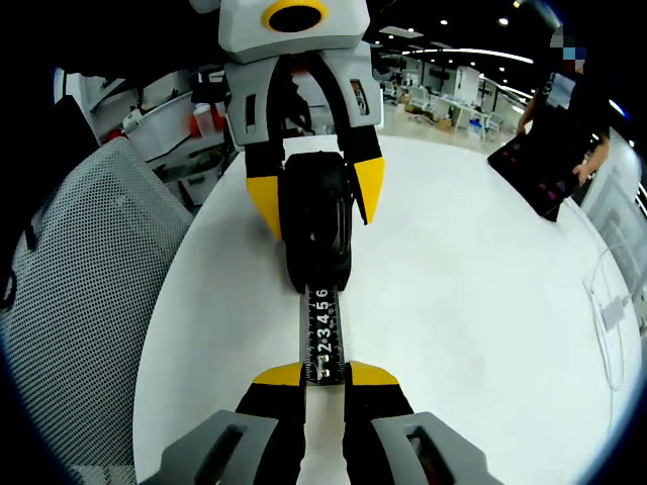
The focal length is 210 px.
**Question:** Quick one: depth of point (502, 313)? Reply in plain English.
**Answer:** Measured from the camera, point (502, 313) is 0.140 metres away.

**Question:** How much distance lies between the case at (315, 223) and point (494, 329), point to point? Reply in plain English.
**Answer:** From the case at (315, 223) to point (494, 329) it is 0.170 metres.

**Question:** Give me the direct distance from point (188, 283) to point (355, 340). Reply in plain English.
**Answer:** The real-world distance between point (188, 283) and point (355, 340) is approximately 0.157 metres.

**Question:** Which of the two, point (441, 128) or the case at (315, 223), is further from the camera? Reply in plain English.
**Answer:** Of the two, point (441, 128) and the case at (315, 223), the farther is point (441, 128).

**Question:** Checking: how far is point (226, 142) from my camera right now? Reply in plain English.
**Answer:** The distance between the lens and point (226, 142) is 0.879 metres.

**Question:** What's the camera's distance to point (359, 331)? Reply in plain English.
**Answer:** From the viewpoint of this photo, point (359, 331) is 0.143 metres away.

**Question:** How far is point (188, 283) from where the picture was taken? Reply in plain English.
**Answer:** From the viewpoint of this photo, point (188, 283) is 0.172 metres away.

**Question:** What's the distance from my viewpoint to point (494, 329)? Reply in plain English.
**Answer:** From where the picture was taken, point (494, 329) is about 0.132 metres away.

